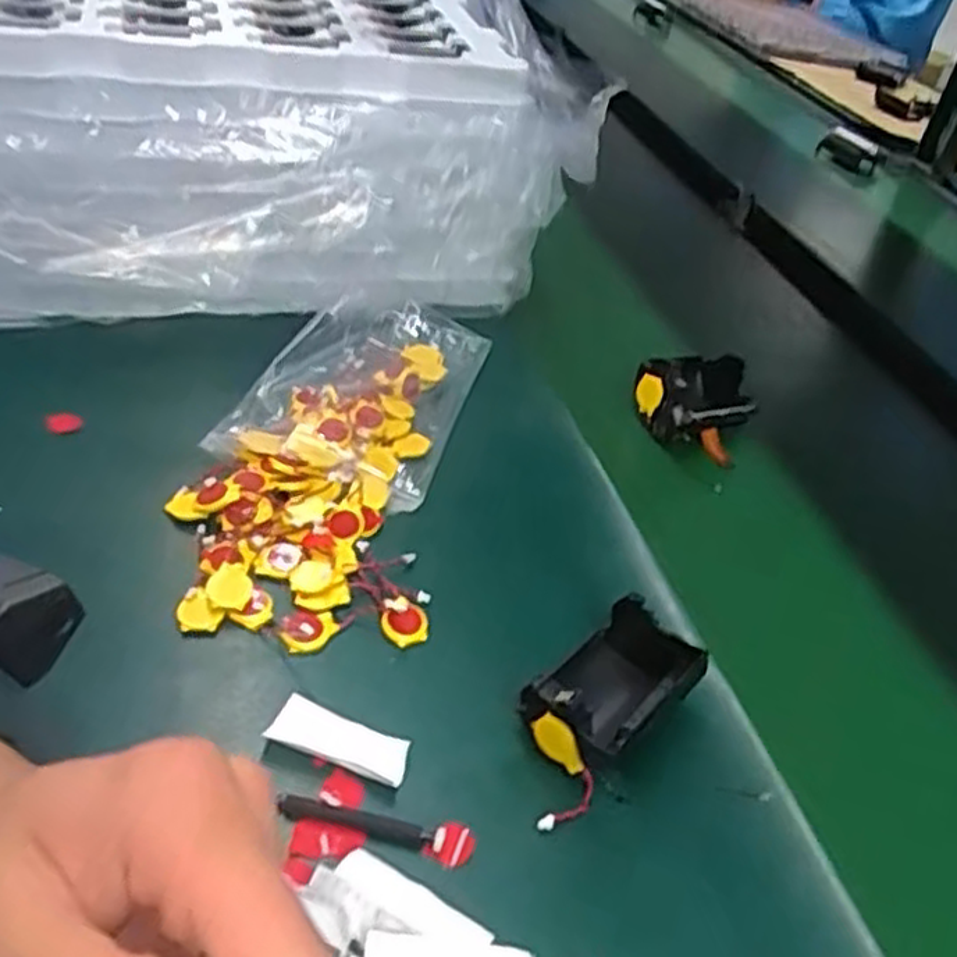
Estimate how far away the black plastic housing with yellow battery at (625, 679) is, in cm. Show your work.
Endpoints: (528, 727), (651, 612)
True size ≈ 6.9 cm
Size in pixels = √((651 - 528)² + (727 - 612)²) = 168 px
Focal length ≈ 920 px
Distance from the camera = focal length × true size / size in pixels = 920 × 6.9 / 168 = 37.8 cm
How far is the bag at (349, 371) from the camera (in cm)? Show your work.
Endpoints: (225, 416), (422, 502)
True size ≈ 12.6 cm
Size in pixels = √((422 - 225)² + (502 - 416)²) = 215 px
Distance from the camera = focal length × true size / size in pixels = 920 × 12.6 / 215 = 53.9 cm
